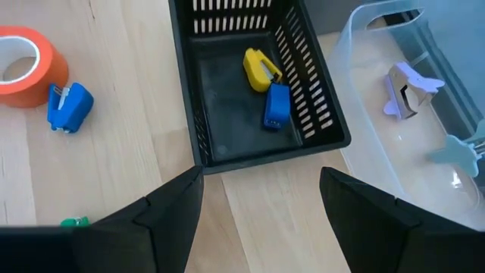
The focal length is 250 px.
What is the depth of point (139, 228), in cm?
5.6
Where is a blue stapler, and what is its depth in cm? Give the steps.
Pixel: (71, 101)
Edge pixels: (68, 132), (72, 84)
Apparent span = sqrt((72 - 68)**2 + (132 - 84)**2) = 48 px
True span ~ 3.8 cm
Depth = focal length * true span / apparent span = 250 * 3.8 / 48 = 19.8 cm
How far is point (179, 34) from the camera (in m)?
0.191
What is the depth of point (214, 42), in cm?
24.5
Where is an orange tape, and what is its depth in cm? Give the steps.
Pixel: (24, 91)
Edge pixels: (34, 30), (34, 106)
Apparent span = 106 - 30 = 76 px
True span ~ 6.1 cm
Depth = focal length * true span / apparent span = 250 * 6.1 / 76 = 20.1 cm
